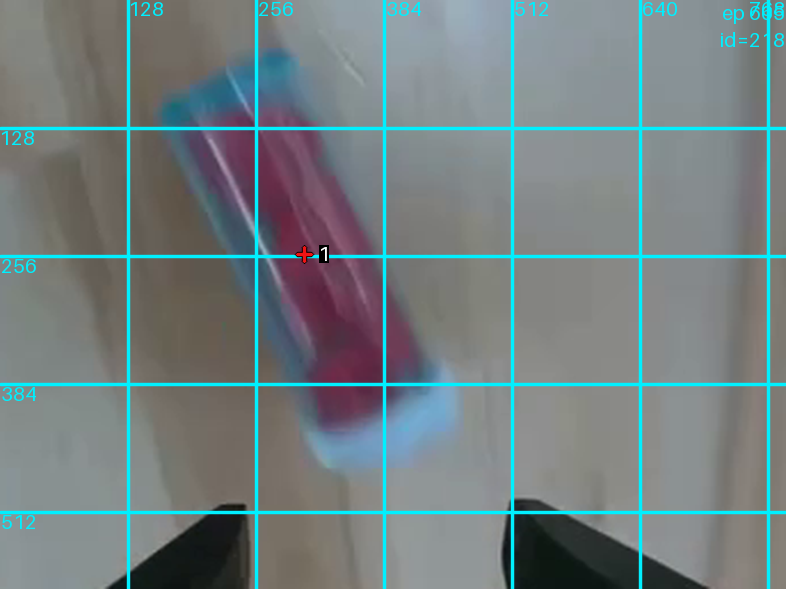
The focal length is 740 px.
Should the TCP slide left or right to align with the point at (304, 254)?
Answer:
left
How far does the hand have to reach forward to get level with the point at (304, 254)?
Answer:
2.9 cm
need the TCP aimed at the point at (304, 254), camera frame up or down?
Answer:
up
